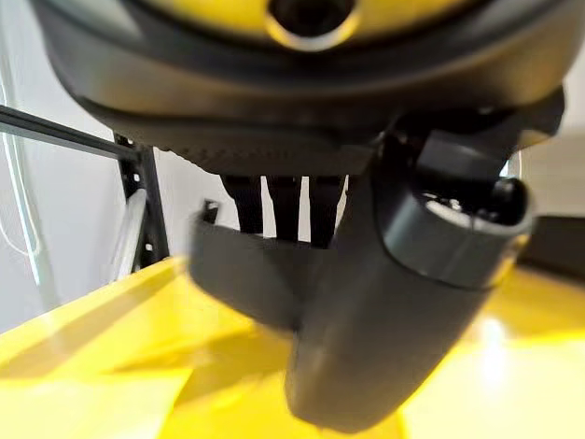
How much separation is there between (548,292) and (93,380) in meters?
0.29

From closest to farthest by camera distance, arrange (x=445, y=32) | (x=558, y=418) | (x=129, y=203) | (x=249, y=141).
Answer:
1. (x=445, y=32)
2. (x=249, y=141)
3. (x=558, y=418)
4. (x=129, y=203)

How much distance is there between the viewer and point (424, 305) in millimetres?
66

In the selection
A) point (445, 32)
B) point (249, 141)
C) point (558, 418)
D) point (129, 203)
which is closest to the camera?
point (445, 32)

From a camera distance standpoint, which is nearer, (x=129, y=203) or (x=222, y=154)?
(x=222, y=154)

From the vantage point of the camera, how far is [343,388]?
0.270 feet

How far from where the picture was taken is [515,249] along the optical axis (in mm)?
58

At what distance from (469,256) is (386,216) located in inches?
0.77

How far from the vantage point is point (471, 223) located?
0.06 metres

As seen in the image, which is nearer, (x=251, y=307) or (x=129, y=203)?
(x=251, y=307)

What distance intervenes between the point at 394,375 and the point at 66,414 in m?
0.17

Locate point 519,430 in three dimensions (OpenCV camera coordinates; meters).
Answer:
(0.079, 0.074, 0.092)

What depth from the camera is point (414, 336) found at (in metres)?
0.07

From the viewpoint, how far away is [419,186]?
62 mm

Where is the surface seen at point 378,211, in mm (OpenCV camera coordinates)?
(21, -2, 67)

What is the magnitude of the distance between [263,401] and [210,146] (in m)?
0.11

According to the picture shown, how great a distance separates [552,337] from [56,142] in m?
0.59

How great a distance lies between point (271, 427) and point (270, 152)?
10.4 cm

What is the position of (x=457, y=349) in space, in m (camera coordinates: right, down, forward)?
(0.082, 0.065, 0.135)

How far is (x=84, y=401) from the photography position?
0.15 meters

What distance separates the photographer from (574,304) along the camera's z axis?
0.15m

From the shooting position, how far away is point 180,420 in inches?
4.77

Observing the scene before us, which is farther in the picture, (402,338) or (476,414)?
(476,414)
